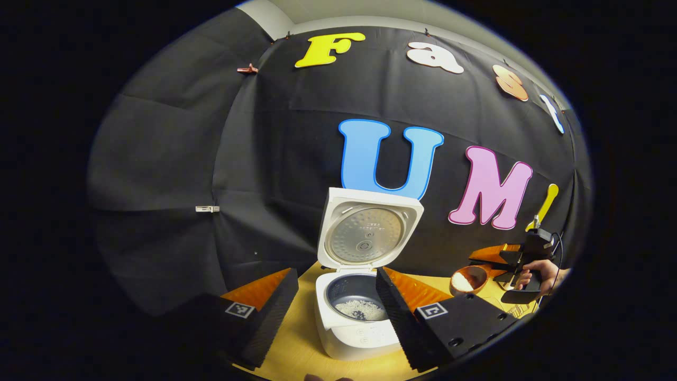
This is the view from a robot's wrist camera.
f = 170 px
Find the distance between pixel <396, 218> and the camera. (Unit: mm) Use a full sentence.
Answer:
Seen from the camera, pixel <396, 218> lies at a depth of 388 millimeters.
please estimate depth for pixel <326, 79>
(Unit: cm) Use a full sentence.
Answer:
The distance from the camera to pixel <326, 79> is 50.0 centimeters.
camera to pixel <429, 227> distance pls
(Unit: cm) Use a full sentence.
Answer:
In this image, the depth of pixel <429, 227> is roughly 52.1 centimeters.
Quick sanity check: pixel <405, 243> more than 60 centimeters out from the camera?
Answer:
no
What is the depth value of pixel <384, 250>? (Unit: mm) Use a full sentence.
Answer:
In camera coordinates, pixel <384, 250> has a depth of 437 millimeters.
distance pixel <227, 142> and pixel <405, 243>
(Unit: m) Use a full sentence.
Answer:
The Euclidean distance from pixel <227, 142> to pixel <405, 243> measures 0.752 meters.
